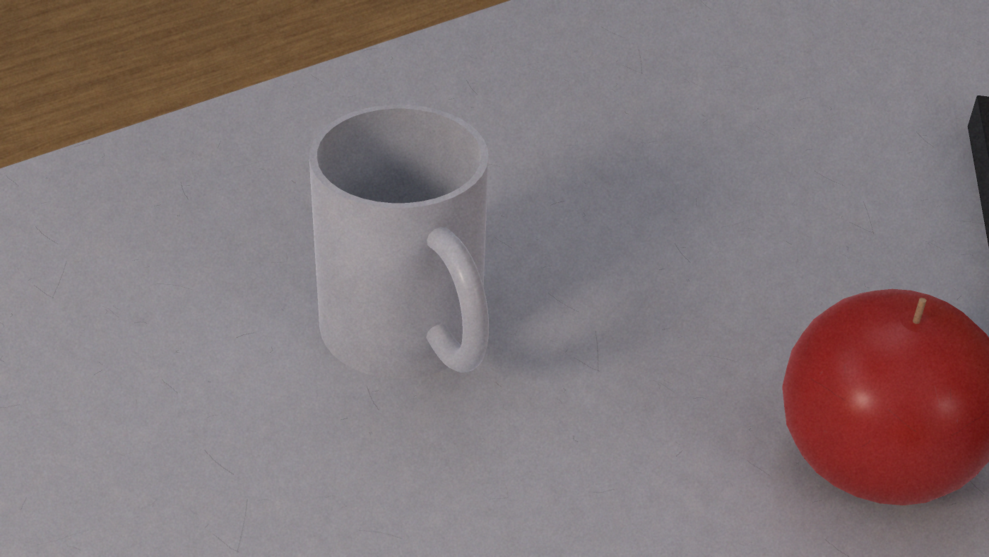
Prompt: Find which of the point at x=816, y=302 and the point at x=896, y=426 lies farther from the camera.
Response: point at x=816, y=302

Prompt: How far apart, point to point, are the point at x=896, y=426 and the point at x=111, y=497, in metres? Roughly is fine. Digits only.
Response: 0.29

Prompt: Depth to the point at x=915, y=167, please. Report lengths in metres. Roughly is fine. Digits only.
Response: 0.71

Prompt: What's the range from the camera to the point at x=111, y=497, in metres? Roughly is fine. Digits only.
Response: 0.53

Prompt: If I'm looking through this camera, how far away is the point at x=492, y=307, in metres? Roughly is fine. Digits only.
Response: 0.62

